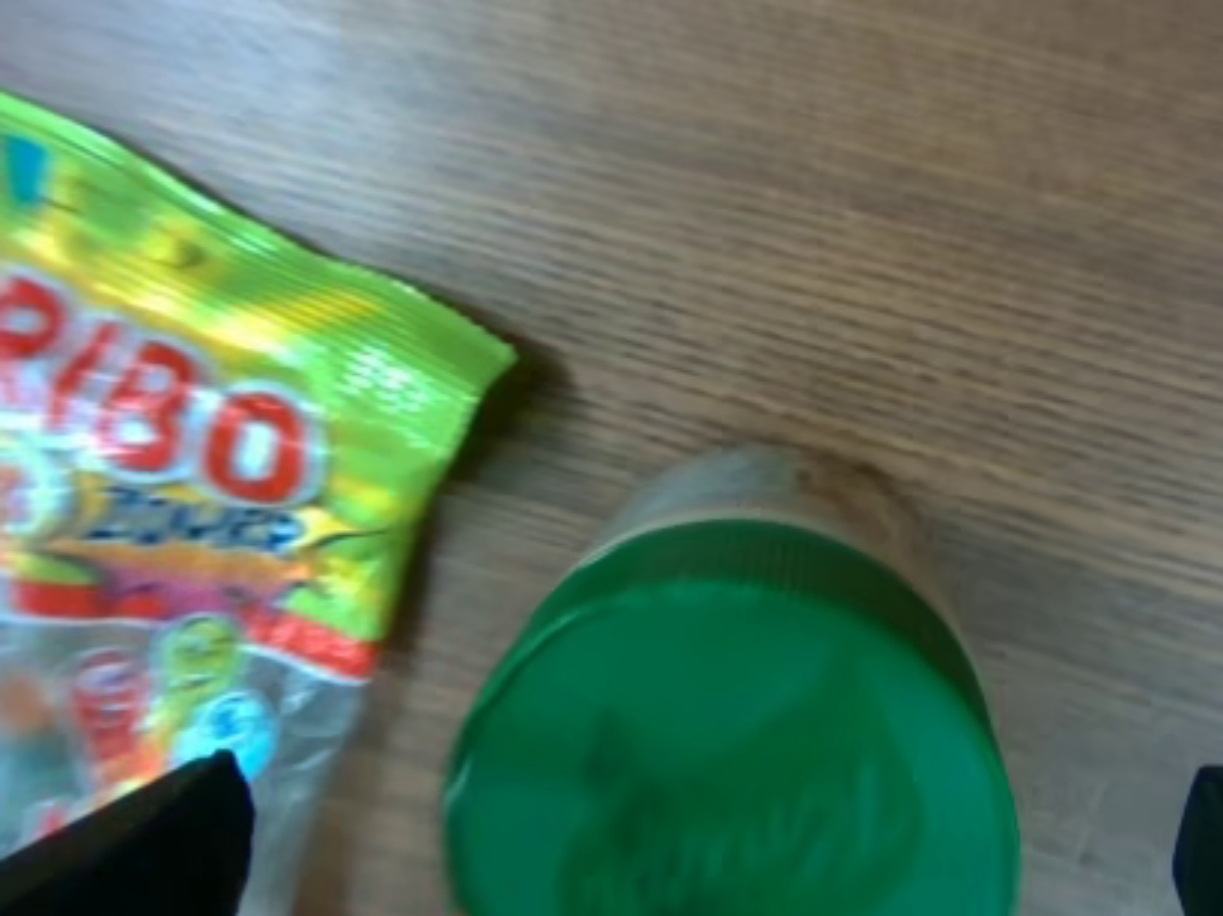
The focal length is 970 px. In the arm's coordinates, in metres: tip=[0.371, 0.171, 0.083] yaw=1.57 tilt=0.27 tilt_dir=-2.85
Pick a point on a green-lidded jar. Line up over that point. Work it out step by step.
Green-lidded jar: pixel (732, 830)
Where the gripper would land: (720, 760)
Offset right in the image ≈ 0.002 m
Offset up in the image ≈ -0.008 m
Image right, in the arm's axes = (cos(yaw), sin(yaw)) = (cos(1.57), sin(1.57)) = (0.001, 1.000)
Image up, in the arm's axes = (-sin(yaw), cos(yaw)) = (-1.000, 0.001)
Move = offset right × image right + offset up × image up = 0.002 × (0.001, 1.000) + (-0.008) × (-1.000, 0.001) = (0.008, 0.002) m
New position = tip + move = (0.371, 0.171) + (0.008, 0.002) = (0.379, 0.173) m
Length of the move = √(0.008² + 0.002²) = 0.008 m
Already lined up (within 0.02 m)? 0.008 < 0.02, so yes
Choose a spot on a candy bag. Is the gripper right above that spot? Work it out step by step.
Candy bag: pixel (120, 410)
Where the gripper would land: (720, 760)
Offset right in the image ≈ -0.113 m
Offset up in the image ≈ 0.030 m
Image right, in the arm's axes = (cos(yaw), sin(yaw)) = (cos(1.57), sin(1.57)) = (0.001, 1.000)
Image up, in the arm's axes = (-sin(yaw), cos(yaw)) = (-1.000, 0.001)
Move = offset right × image right + offset up × image up = -0.113 × (0.001, 1.000) + 0.030 × (-1.000, 0.001) = (-0.030, -0.113) m
New position = tip + move = (0.371, 0.171) + (-0.030, -0.113) = (0.341, 0.058) m
Length of the move = √((-0.030)² + (-0.113)²) = 0.117 m
Lined up (within 0.02 m)? 0.117 ≥ 0.02, so no
